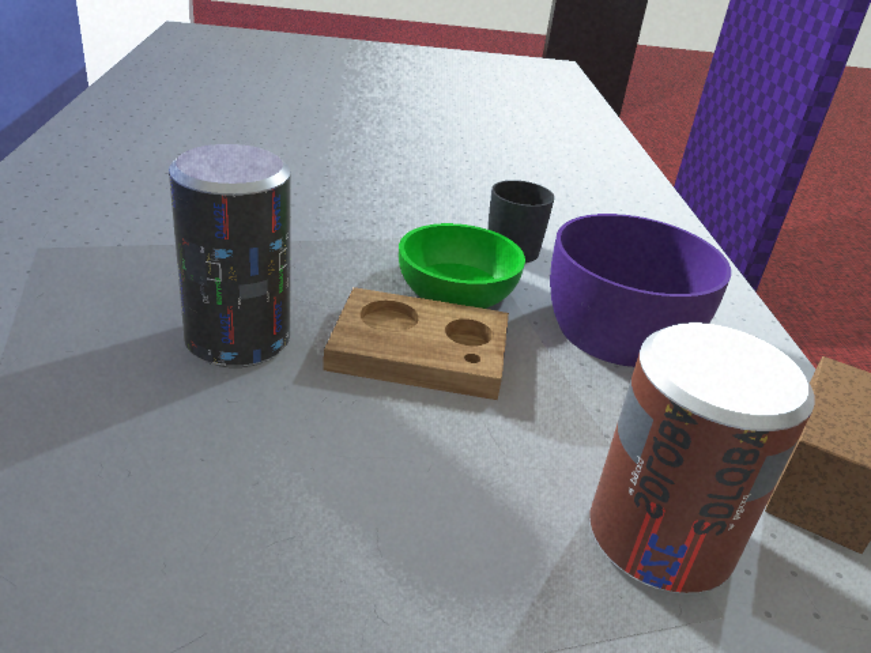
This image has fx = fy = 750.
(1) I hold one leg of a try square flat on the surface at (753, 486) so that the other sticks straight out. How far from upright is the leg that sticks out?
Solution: 90°
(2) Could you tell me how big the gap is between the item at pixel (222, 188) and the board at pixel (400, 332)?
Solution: 3 cm
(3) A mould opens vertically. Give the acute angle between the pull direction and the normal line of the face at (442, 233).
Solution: 83°
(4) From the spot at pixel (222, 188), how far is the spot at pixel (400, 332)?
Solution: 15 cm
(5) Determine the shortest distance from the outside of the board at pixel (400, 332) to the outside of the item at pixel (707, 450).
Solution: 9 cm
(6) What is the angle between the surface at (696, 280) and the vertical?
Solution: 8°
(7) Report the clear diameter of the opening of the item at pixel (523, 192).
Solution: 5 cm
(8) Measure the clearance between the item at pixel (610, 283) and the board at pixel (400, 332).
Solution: 3 cm
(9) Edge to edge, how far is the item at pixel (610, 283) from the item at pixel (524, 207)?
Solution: 5 cm
